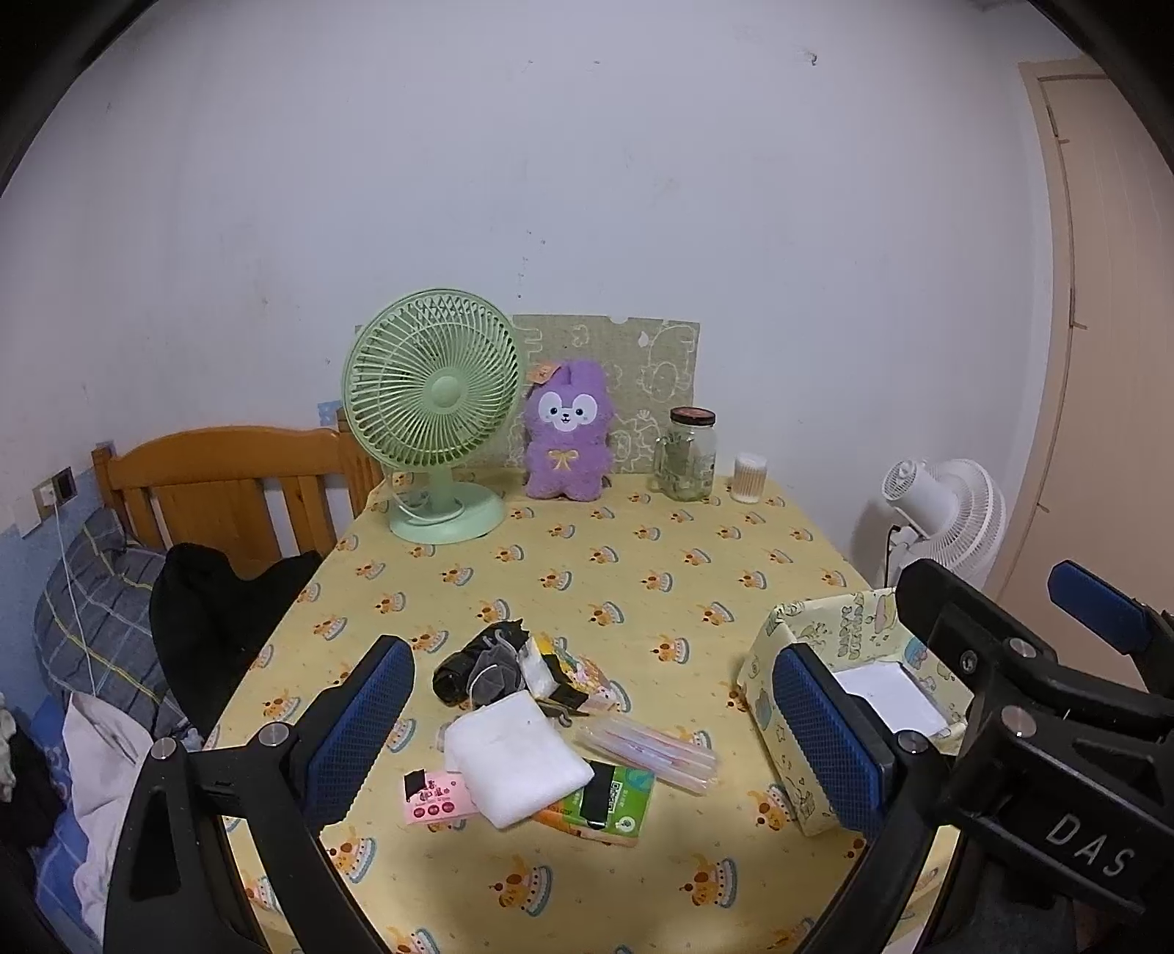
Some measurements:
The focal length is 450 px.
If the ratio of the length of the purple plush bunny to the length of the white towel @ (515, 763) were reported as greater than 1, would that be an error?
no
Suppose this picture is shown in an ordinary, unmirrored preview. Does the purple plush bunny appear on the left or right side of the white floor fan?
left
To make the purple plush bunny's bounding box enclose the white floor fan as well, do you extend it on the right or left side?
right
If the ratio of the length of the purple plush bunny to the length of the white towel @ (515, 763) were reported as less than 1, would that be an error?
yes
